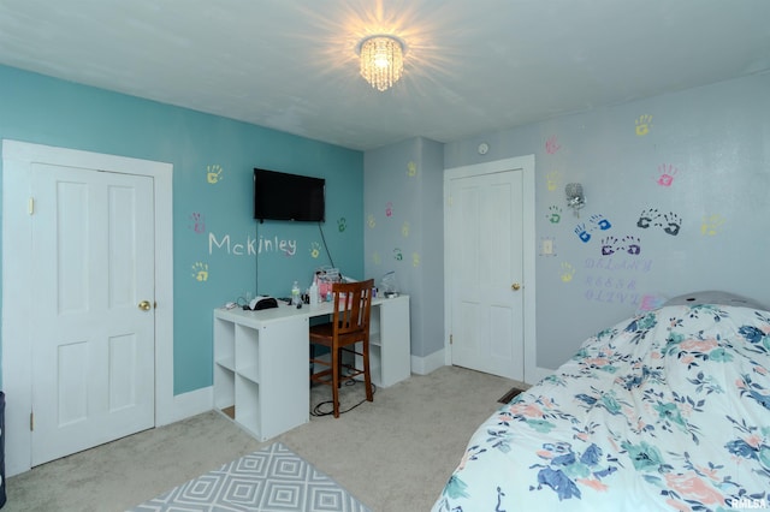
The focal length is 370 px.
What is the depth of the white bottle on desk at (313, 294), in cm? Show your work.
Endpoints: (314, 280), (314, 305)
Physical span ~ 21.3 cm
Span in the image = 305 - 280 = 25 px
Depth = focal length * physical span / span in the image = 370 * 21.3 / 25 = 315.2 cm
